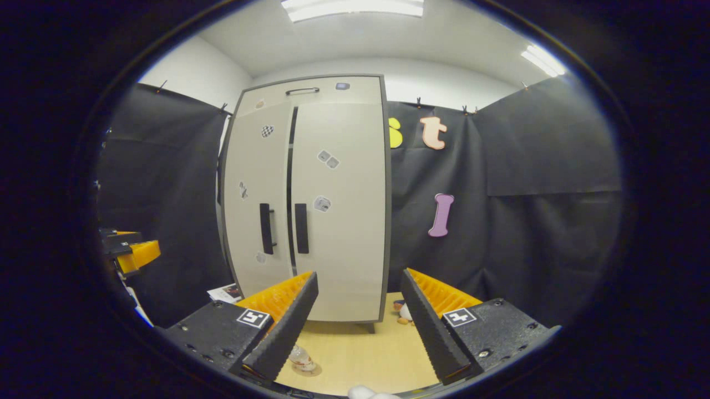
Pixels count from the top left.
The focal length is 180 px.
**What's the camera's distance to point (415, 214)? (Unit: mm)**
1020 millimeters

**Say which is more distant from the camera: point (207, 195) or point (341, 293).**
point (207, 195)

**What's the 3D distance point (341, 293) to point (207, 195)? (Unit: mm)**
1106 millimeters

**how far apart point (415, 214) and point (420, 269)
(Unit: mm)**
405 millimeters

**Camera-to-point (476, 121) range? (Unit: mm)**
978 millimeters

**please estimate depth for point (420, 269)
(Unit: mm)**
1016 millimeters

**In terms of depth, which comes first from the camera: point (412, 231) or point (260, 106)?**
point (260, 106)

